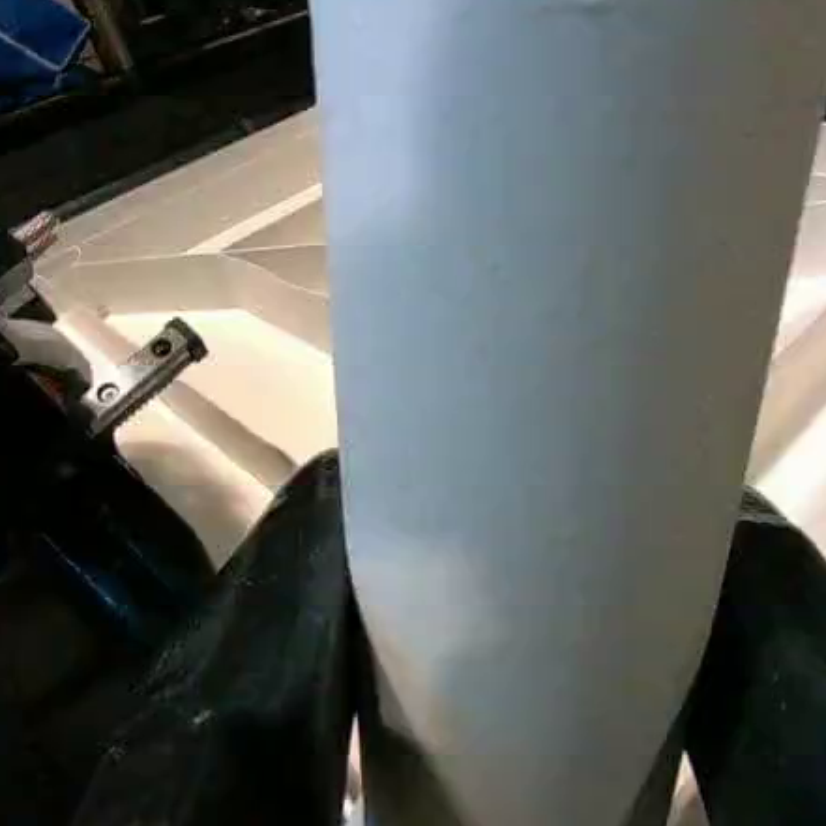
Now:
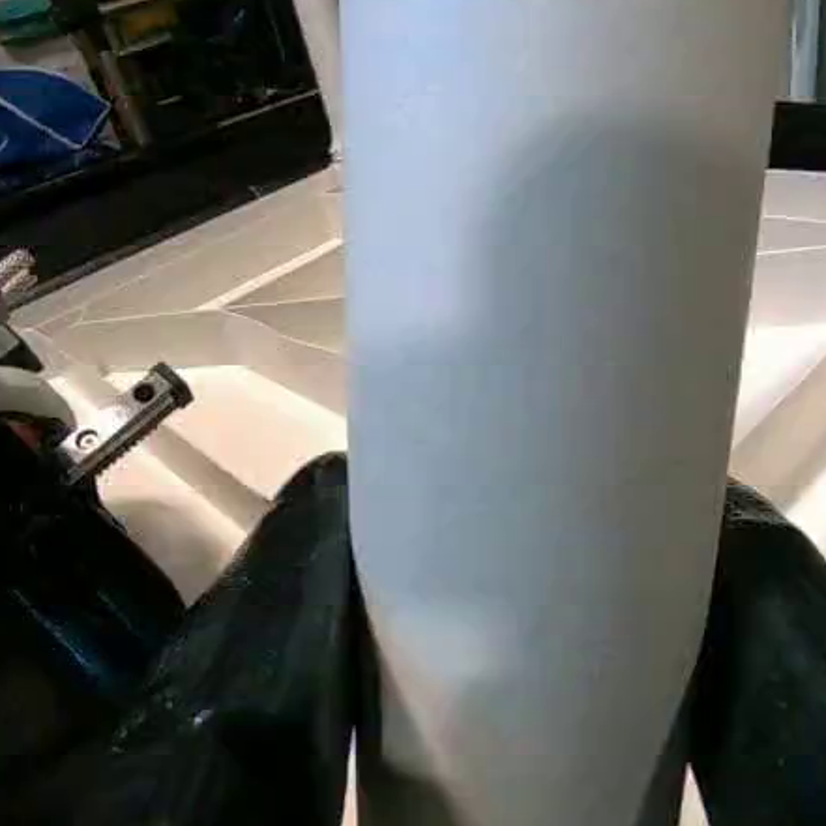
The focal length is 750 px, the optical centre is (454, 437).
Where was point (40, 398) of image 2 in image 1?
[58, 349]
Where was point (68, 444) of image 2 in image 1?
[89, 398]
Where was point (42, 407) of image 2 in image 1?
[60, 358]
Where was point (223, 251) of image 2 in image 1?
[219, 190]
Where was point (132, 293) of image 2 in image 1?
[128, 231]
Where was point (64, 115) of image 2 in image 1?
[42, 33]
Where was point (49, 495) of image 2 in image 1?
[74, 448]
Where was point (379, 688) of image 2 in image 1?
on the gripper
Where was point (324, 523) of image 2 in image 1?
on the gripper
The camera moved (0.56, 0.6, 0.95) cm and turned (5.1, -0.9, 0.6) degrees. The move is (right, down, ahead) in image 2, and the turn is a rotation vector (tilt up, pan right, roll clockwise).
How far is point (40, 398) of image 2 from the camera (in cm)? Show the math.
Same point in image 1: (58, 349)
Lens distortion: small
With the camera's turn undone = (58, 349) rotated by (-5.1, 0.9, -0.6) degrees = (75, 421)
Disparity in x = 75 - 40 = 35 px
Pixels from centre = 75 - 454 = -379 px
Depth = (focal length * move right - pixels from centre * move ahead) / disparity = (750 * 0.56 - (-379) * 0.95) / 35 = (420 - (-360.05)) / 35 = 780.05 / 35 = 22.3 cm
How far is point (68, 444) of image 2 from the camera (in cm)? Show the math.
Same point in image 1: (89, 398)
Lens distortion: small
With the camera's turn undone = (89, 398) rotated by (-5.1, 0.9, -0.6) degrees = (104, 469)
Disparity in x = 104 - 68 = 36 px
Pixels from centre = 104 - 454 = -350 px
Depth = (focal length * move right - pixels from centre * move ahead) / disparity = (750 * 0.56 - (-350) * 0.95) / 36 = (420 - (-332.5)) / 36 = 752.5 / 36 = 20.9 cm
